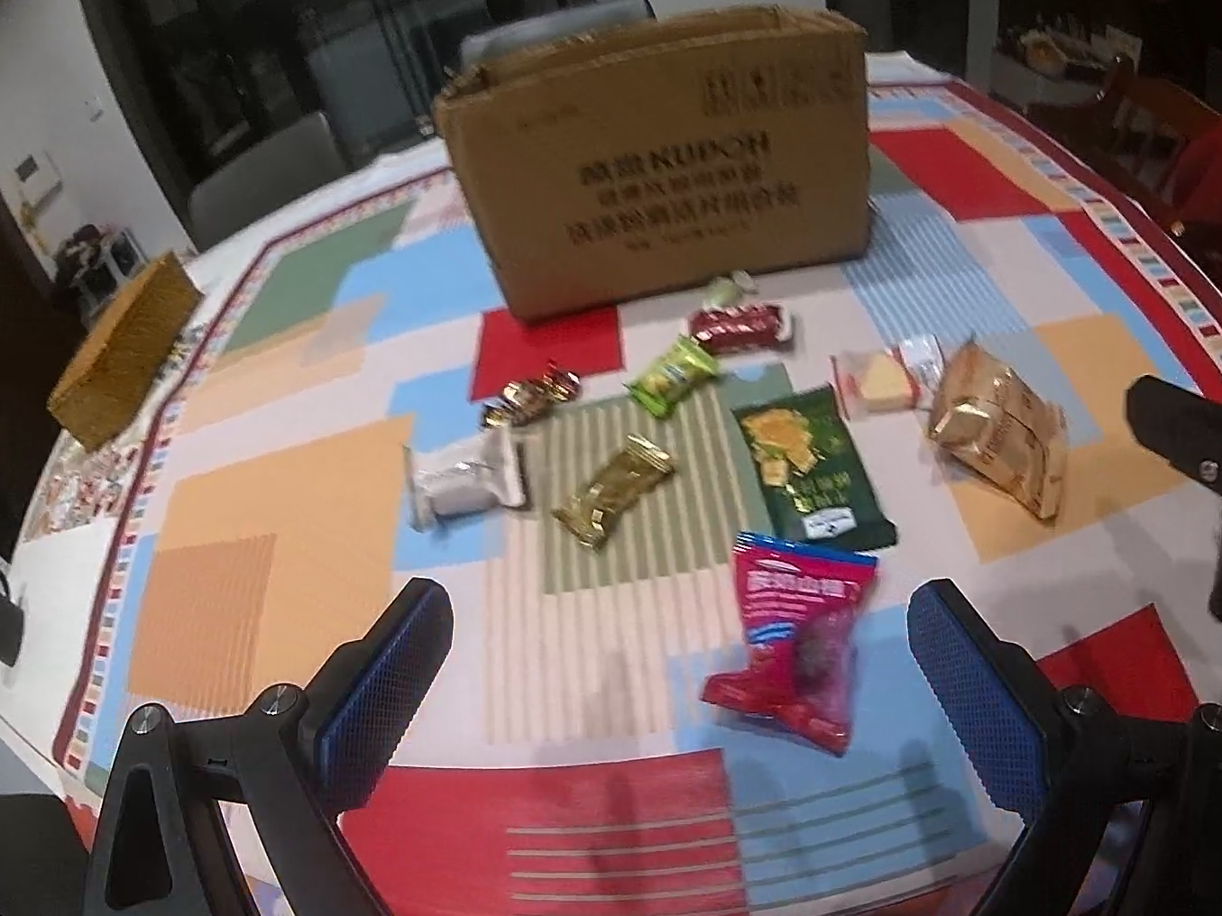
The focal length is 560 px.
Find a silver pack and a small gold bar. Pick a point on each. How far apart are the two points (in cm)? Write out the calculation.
Silver pack: pixel (466, 480), depth ≈ 25.0 cm
Small gold bar: pixel (614, 488), depth ≈ 25.3 cm
Offset in the image plane ≈ 7.2 cm
Depth offset = 25.3 − 25.0 = 0.3 cm
Total distance = √(offset in the image plane² + depth offset²) = √(7.2² + 0.3²) = 7.2 cm
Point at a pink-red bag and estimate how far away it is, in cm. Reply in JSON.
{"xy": [794, 643], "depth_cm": 17.8}
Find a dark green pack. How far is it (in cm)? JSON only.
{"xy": [809, 462], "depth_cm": 24.2}
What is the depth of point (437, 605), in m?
0.101
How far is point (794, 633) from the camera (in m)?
0.180
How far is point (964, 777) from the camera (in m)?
0.152
